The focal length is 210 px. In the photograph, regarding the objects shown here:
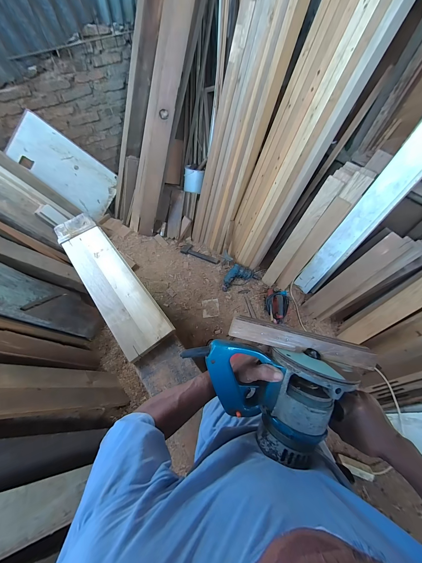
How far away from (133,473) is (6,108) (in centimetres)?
192.0

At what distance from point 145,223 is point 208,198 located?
565 millimetres

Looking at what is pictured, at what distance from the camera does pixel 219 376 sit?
0.370 m

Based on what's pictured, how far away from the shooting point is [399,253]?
1.113m

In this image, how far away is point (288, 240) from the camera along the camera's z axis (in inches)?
54.67

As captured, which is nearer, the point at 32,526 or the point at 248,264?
the point at 32,526

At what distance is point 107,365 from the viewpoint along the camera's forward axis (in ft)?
3.714

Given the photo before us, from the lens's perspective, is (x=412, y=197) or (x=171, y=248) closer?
(x=412, y=197)

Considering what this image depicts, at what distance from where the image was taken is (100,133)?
1585 millimetres

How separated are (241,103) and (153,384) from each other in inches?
55.62

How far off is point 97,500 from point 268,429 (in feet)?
0.953

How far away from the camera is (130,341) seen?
2.467 feet

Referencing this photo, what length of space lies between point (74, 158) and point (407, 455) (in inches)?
82.76

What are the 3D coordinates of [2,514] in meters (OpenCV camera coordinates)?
(-0.515, 0.573, 0.517)

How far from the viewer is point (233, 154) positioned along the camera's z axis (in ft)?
4.164

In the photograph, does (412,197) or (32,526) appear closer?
(32,526)

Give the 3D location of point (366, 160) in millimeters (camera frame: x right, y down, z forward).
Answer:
(867, -673, 1167)

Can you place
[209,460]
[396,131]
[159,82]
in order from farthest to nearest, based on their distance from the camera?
[159,82] > [396,131] > [209,460]

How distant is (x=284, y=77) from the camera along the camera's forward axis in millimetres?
996

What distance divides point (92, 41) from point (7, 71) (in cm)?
50.6

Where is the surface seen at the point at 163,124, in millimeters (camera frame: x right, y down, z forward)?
(-309, -1017, 1353)

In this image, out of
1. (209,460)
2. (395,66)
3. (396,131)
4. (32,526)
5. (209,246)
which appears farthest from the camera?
(209,246)

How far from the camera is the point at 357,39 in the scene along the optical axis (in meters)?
0.793
